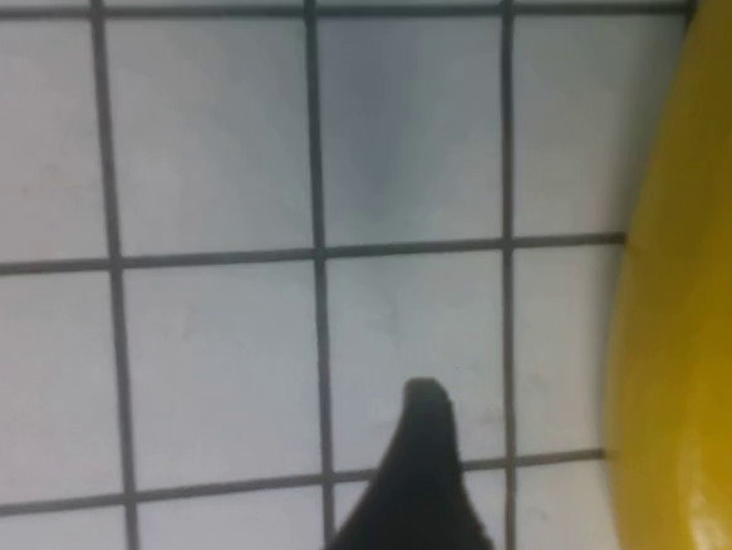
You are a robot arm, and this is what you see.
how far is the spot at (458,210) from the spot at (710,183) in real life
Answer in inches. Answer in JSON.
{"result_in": 1.9}
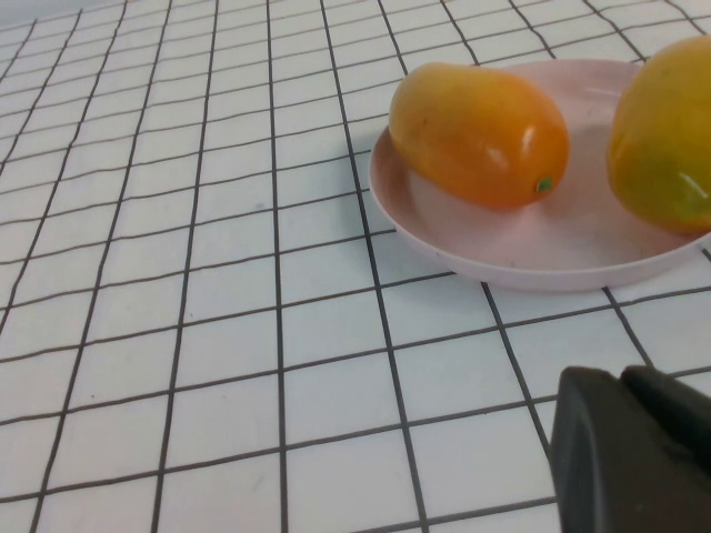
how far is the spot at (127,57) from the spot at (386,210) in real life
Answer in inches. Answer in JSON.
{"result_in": 14.0}
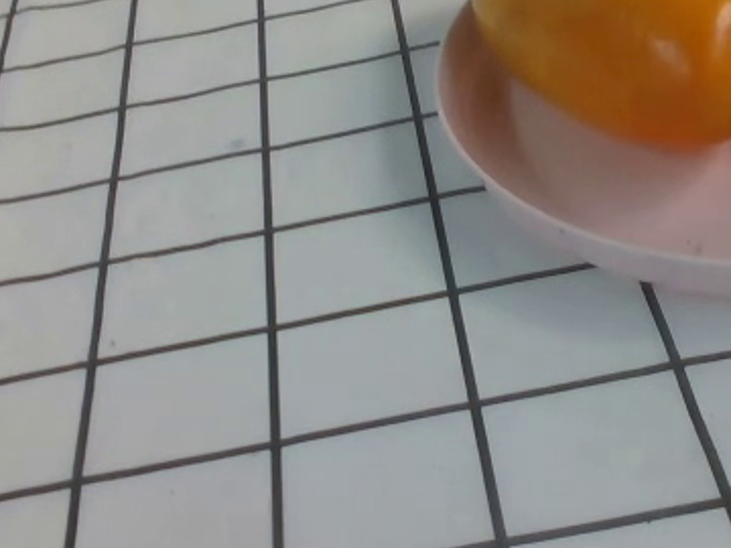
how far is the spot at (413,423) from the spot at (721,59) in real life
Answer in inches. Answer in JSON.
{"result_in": 4.4}
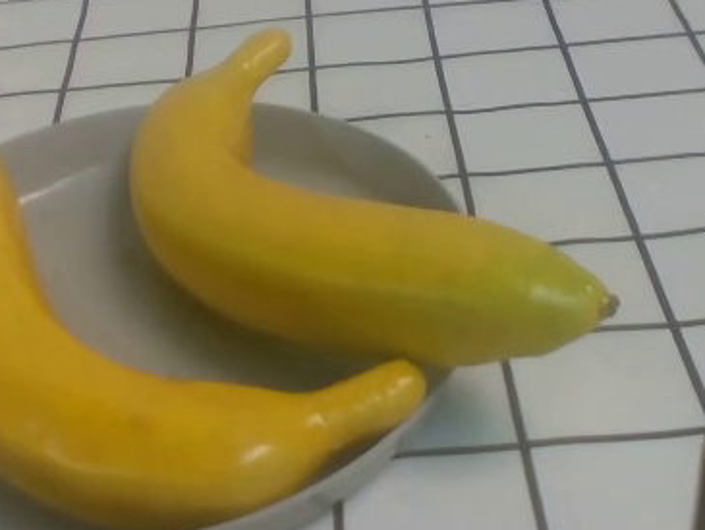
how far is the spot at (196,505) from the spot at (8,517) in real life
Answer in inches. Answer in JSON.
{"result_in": 2.3}
